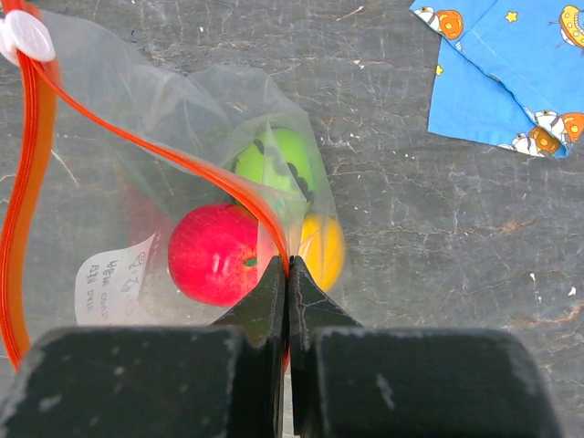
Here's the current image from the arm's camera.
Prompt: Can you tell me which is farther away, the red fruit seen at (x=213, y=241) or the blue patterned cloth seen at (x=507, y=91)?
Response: My answer is the blue patterned cloth.

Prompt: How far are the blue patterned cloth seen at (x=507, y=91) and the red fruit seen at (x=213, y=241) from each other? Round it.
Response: Approximately 14 inches.

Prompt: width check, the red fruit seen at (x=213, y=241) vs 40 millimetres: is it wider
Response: yes

